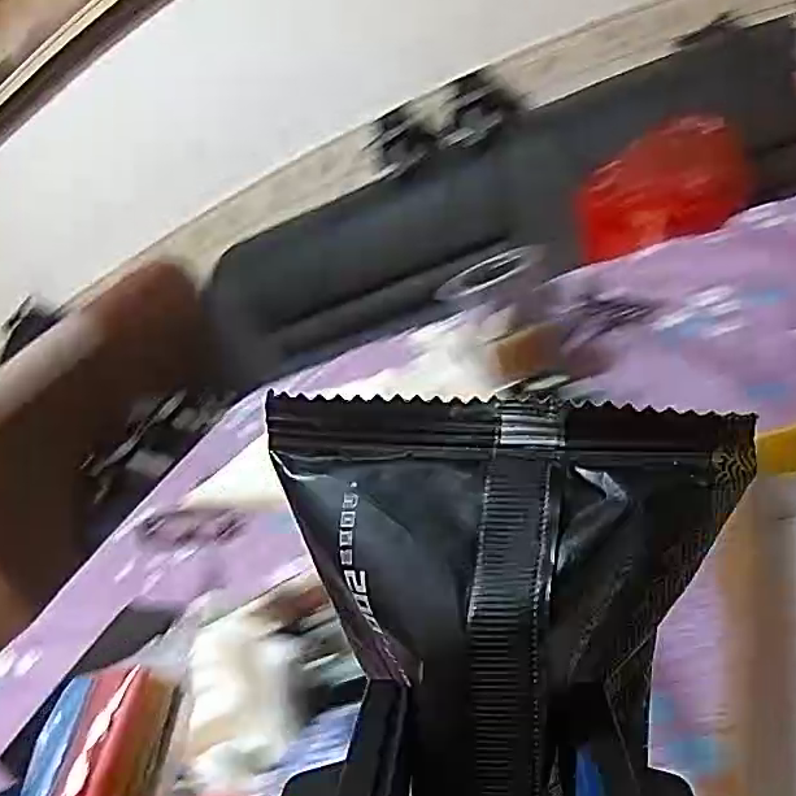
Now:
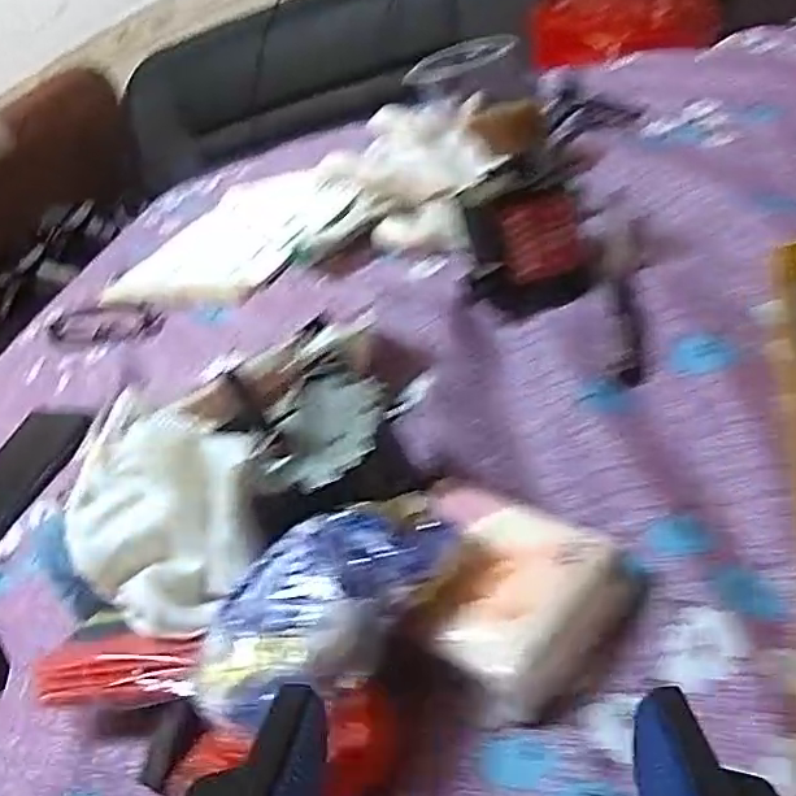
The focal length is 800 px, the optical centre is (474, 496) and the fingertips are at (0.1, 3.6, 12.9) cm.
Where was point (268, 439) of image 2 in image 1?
[307, 643]
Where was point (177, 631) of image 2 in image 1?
[237, 795]
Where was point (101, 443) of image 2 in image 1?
[184, 639]
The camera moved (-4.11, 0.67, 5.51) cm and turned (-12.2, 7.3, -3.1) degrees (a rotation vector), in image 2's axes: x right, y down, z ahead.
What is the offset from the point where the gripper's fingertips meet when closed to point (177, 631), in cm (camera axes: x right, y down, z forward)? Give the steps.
In image 1: (237, 795)
Lens distortion: too large to triangulate
Depth ≈ 24.6 cm
Right of the camera ≈ -9.7 cm
Down from the camera ≈ 4.4 cm
Offset = (right, down, depth) − fingertips = (-9.7, 4.4, 24.6) − (0.1, 3.6, 12.9) = (-9.8, 0.8, 11.7) cm
Is that point where the fingertips would close? no
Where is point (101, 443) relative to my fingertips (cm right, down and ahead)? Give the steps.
In image 1: (184, 639)
Lens distortion: too large to triangulate
Depth ≈ 33.0 cm
Right of the camera ≈ -16.7 cm
Down from the camera ≈ -2.4 cm
Offset = (right, down, depth) − fingertips = (-16.7, -2.4, 33.0) − (0.1, 3.6, 12.9) = (-16.8, -6.0, 20.1) cm
Is that point where the fingertips would close? no
